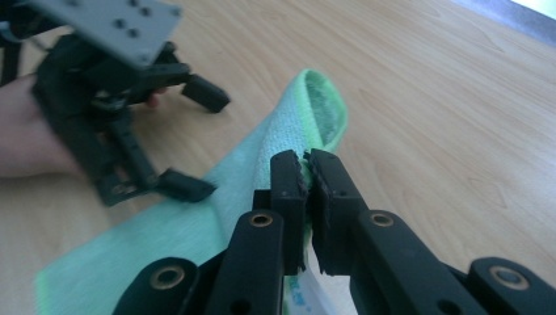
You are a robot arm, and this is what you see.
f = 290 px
Camera distance of the point at (x=349, y=80), in meters? A rough figure will do.

0.29 m

Which one is farther, camera-wise: the point at (x=335, y=259) or the point at (x=45, y=214)?

the point at (x=45, y=214)

What depth would a depth sensor at the camera report for the point at (x=491, y=184), in meters? A rough figure will do.

0.23 m

What's the z-distance of the point at (x=173, y=164) from the camera, in meters? A rough figure will do.

0.25 m

Tell me the distance between the camera and the point at (x=88, y=210). Answer in meters. A rough figure will do.

0.22 m

Give an estimate of the distance between the point at (x=173, y=164) and the point at (x=45, y=214). Answer in meters. A rough figure will do.

0.10 m

Please report the distance between the lens and the point at (x=437, y=155). Answer in meters. A rough figure will do.

0.24 m

